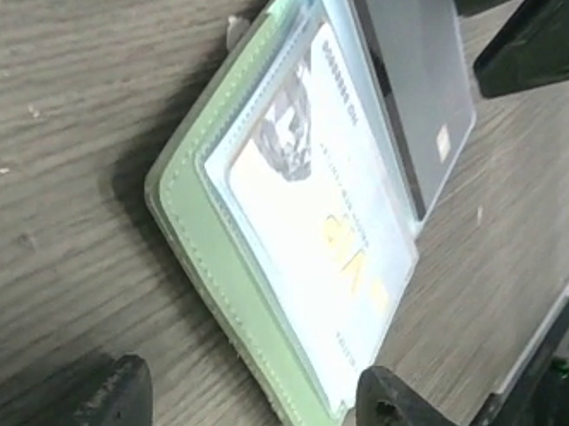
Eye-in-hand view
Question: What's the as-the-crow-flies distance from point (356, 241) to point (556, 232)?
A: 0.100 metres
B: 0.279 metres
C: 0.466 metres
D: 0.167 metres
Answer: B

Question: Judging from the image, how far is point (525, 349) from point (110, 103)?
A: 1.255 metres
B: 0.332 metres
C: 0.645 metres
D: 2.441 metres
Answer: B

Question: Of the two, point (556, 232) and point (356, 241), which one is farther back?
A: point (556, 232)
B: point (356, 241)
Answer: A

Question: does point (143, 200) exceed 0.3 metres in distance from the camera
A: Yes
B: No
Answer: B

Question: Which one is more in the foreground, point (525, 349) or point (289, 182)?
A: point (525, 349)
B: point (289, 182)
Answer: B

Question: Roughly how far is point (138, 253) from point (289, 182) in the actual scene?
A: 0.043 metres
B: 0.087 metres
C: 0.176 metres
Answer: A

Question: How far into the scene is point (138, 253), counting from the camera?
A: 0.069 metres
B: 0.015 metres
C: 0.148 metres
D: 0.032 metres
Answer: C

